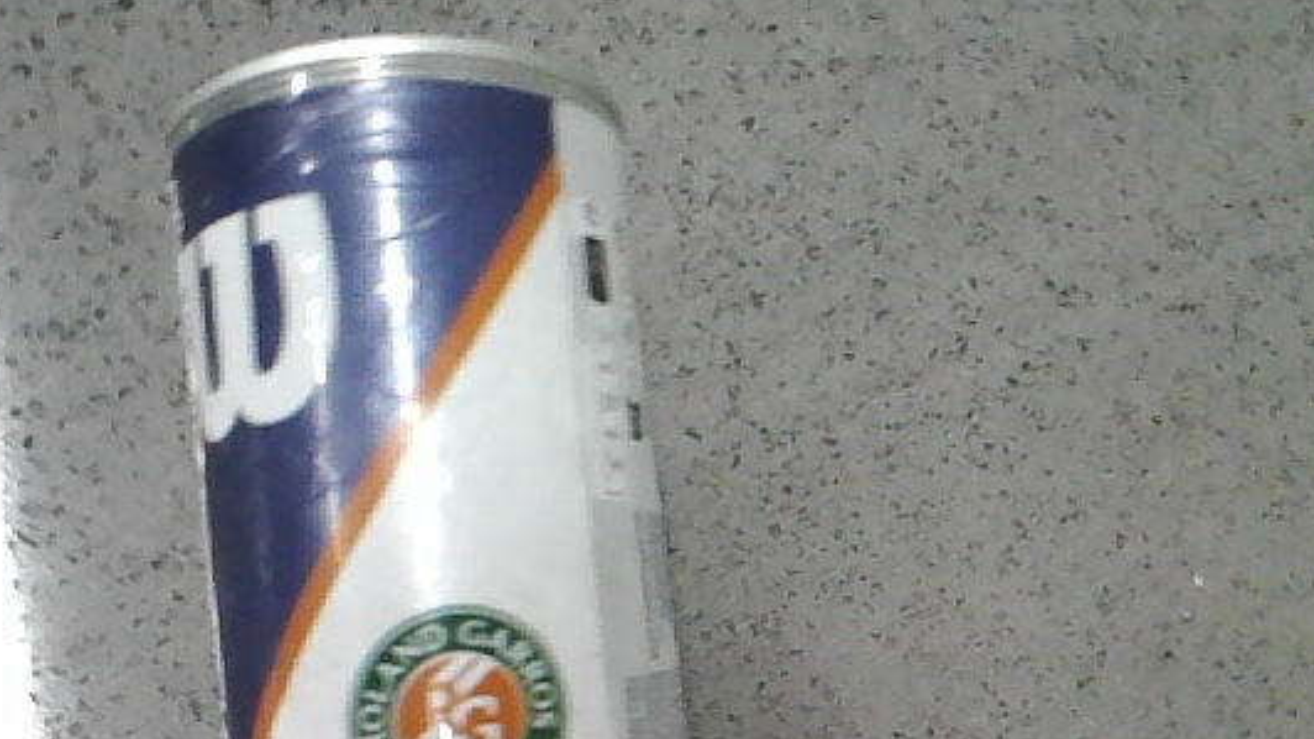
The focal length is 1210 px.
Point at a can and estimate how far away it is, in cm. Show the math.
Location: (413, 349)
Edges: (217, 637), (666, 583)
Size in pixels = √((666 - 217)² + (637 - 583)²) = 452 px
Physical size ≈ 5.4 cm
Depth = focal length × physical size / size in pixels = 1210 × 5.4 / 452 = 14.5 cm
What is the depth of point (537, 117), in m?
0.141
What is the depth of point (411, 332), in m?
0.135
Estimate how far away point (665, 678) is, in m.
0.150
